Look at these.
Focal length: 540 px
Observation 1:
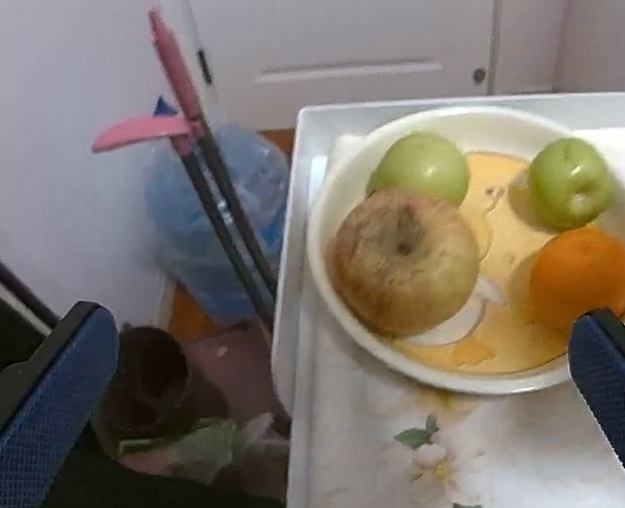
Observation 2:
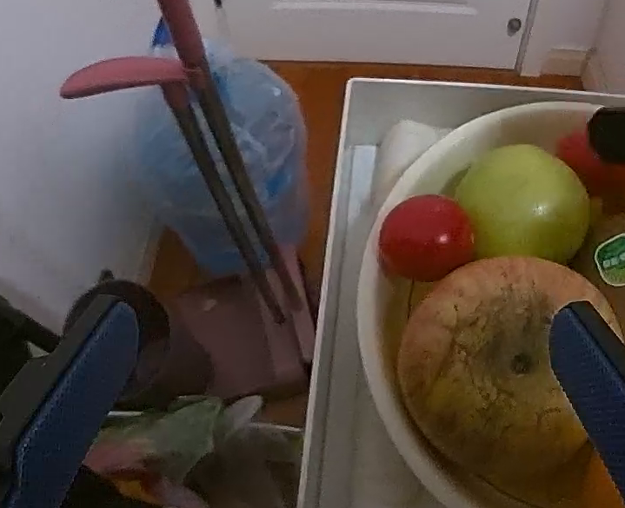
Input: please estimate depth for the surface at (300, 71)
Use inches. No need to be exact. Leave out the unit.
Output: 51
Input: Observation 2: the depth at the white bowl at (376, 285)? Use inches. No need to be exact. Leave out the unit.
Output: 7
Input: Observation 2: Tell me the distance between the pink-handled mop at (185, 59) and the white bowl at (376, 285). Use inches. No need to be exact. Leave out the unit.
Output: 10
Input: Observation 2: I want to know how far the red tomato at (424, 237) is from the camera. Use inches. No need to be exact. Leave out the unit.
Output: 7
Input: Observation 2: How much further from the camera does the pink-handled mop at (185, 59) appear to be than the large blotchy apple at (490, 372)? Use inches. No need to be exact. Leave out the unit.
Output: 8
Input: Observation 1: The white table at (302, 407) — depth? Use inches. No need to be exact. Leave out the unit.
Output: 10
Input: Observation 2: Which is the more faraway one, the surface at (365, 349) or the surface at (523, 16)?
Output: surface at (523, 16)
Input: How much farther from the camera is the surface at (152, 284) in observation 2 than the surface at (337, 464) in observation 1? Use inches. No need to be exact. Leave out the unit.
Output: 32
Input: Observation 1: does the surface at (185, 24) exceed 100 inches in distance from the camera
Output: Nope.
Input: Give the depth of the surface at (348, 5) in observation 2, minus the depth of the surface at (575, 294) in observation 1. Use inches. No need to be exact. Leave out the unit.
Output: 36
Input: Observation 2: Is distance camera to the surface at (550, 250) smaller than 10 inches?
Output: Yep.
